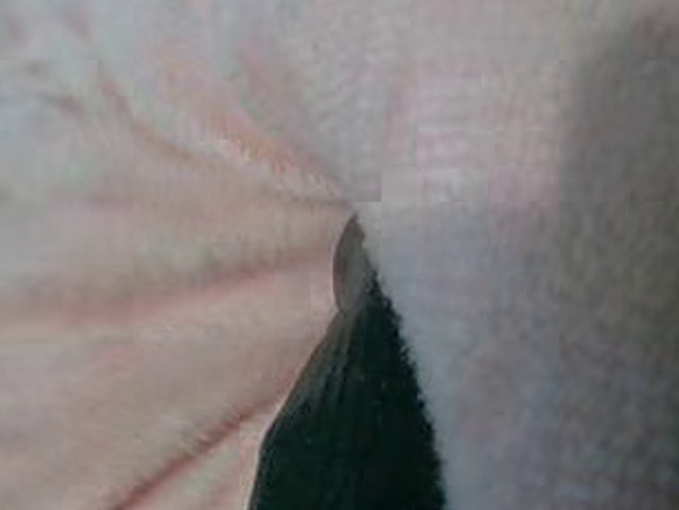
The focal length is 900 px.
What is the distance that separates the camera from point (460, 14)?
0.063m

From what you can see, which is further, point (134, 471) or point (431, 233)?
point (134, 471)

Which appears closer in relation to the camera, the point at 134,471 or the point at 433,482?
the point at 433,482

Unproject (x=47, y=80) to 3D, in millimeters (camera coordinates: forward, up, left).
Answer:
(127, 24, 40)

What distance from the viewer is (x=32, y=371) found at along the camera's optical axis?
0.393 ft

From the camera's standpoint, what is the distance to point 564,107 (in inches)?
2.32

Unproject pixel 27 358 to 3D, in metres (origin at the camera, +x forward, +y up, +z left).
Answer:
(0.121, -0.013, 0.039)

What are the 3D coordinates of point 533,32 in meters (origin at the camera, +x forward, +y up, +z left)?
(0.061, 0.015, -0.013)

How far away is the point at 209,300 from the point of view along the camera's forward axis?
0.115 m

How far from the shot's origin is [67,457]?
0.383 feet

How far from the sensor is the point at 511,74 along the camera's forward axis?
0.061 m

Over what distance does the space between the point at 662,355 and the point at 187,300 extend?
0.070 meters

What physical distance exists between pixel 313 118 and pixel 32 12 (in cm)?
7.5

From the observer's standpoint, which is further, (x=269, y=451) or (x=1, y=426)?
(x=1, y=426)

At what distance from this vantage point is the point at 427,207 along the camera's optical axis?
0.205 ft

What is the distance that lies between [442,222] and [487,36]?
0.044 feet

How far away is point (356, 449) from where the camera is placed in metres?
0.063

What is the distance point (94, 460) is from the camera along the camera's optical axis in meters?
0.116

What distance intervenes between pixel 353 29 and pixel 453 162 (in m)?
0.015
